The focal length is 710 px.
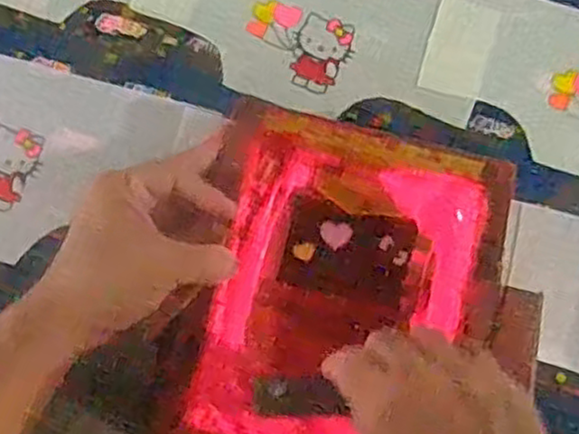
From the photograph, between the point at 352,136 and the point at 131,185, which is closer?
the point at 131,185

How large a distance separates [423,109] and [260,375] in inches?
9.27

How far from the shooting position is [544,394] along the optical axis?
1.707 feet

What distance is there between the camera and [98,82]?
547 mm

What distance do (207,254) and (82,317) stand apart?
86 mm

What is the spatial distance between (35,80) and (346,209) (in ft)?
0.856

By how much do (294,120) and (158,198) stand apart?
11.7 centimetres

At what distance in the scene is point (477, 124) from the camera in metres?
0.555

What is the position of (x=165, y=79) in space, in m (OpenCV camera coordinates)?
(-0.098, -0.109, 0.555)

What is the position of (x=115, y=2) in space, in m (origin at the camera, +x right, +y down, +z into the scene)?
(-0.141, -0.173, 0.558)

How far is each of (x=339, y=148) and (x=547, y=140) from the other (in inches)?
6.47

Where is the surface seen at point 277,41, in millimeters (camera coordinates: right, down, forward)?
(-9, -140, 561)

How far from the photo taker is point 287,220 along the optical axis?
20.85 inches

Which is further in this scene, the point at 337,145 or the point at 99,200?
the point at 337,145

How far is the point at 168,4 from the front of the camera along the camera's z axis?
1.844ft

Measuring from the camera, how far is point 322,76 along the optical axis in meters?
0.555

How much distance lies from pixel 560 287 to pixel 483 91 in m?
0.157

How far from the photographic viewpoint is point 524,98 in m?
0.559

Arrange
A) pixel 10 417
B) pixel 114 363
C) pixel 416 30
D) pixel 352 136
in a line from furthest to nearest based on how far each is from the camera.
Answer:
pixel 416 30 → pixel 352 136 → pixel 114 363 → pixel 10 417

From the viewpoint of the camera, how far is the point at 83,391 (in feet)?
1.491

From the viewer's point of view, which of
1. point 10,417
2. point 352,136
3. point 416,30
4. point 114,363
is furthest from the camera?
point 416,30

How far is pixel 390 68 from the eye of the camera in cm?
55.8

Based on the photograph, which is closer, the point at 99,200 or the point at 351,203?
the point at 99,200
